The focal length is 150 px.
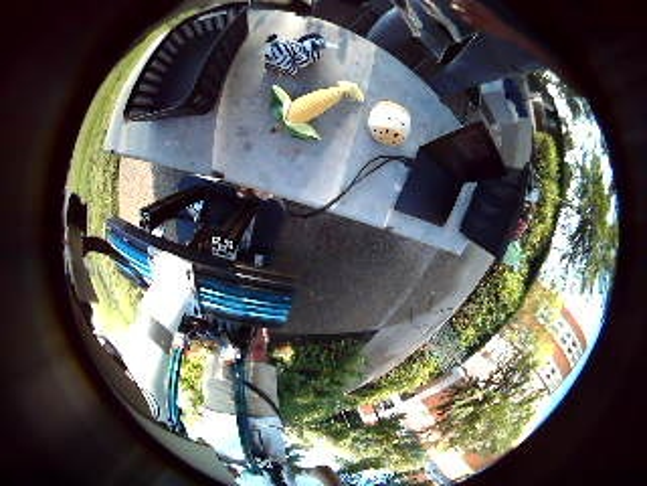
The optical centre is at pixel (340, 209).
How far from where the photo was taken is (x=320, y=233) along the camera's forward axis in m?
1.064

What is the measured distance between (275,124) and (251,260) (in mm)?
585

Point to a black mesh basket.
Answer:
(193, 61)

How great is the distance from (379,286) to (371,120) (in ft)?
4.849

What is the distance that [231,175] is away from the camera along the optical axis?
0.356 m

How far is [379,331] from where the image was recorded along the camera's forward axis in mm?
1899

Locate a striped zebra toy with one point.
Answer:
(298, 51)

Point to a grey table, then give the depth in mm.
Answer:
[243, 142], 331 mm

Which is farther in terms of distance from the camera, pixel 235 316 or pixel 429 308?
pixel 429 308

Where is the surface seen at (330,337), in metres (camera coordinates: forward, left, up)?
(1.627, 0.089, -1.415)

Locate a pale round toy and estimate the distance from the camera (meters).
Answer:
[389,124], 0.334 meters

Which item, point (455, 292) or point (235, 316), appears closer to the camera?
point (235, 316)

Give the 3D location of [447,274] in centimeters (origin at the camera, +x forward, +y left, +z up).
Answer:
(185.7, -161.8, -74.2)

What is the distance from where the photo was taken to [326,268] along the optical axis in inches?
46.87

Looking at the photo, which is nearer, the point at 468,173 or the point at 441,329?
the point at 468,173

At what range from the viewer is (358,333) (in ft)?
5.764

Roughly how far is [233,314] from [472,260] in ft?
10.210

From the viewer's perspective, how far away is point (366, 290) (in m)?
1.430

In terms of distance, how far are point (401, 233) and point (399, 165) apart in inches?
11.14

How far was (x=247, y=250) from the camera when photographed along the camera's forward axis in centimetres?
62.3

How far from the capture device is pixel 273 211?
1.968 ft
